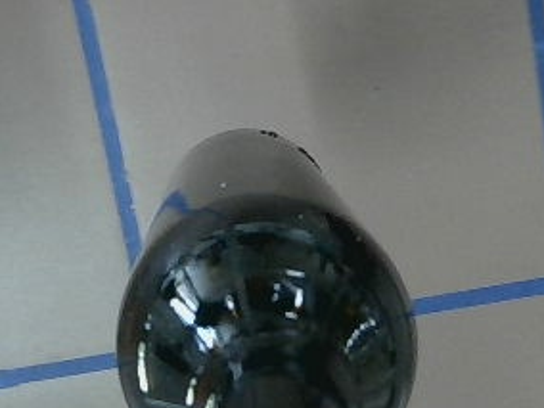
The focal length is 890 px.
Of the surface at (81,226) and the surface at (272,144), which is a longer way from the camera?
The surface at (81,226).
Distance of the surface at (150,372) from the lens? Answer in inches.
8.2 inches.
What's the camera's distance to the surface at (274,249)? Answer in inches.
8.1 inches.
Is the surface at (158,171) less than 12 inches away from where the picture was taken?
No.
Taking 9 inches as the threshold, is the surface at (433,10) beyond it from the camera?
Yes.
